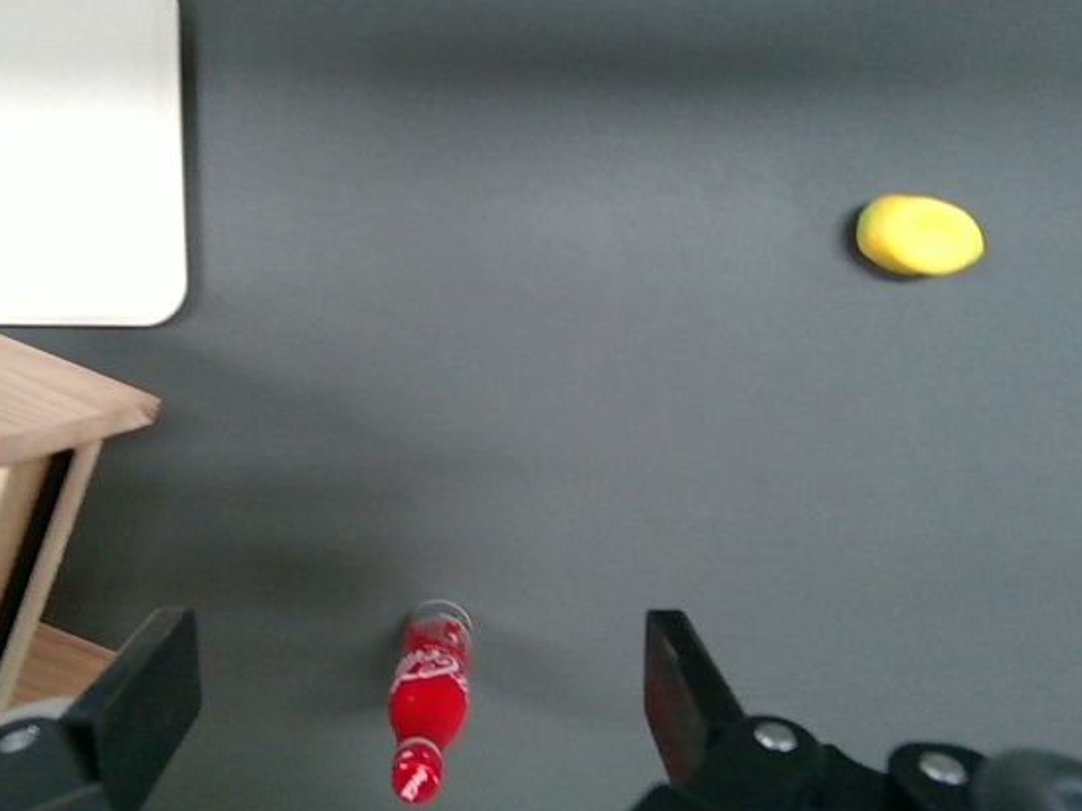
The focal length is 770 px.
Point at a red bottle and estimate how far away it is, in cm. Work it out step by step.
Location: (432, 677)
Edges: (388, 700), (467, 703)
Apparent span = √((467 - 388)² + (703 - 700)²) = 79 px
Real span ≈ 5.2 cm
Depth = focal length × real span / apparent span = 770 × 5.2 / 79 = 50.7 cm
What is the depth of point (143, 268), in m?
0.594
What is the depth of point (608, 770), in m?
0.624
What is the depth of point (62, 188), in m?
0.590
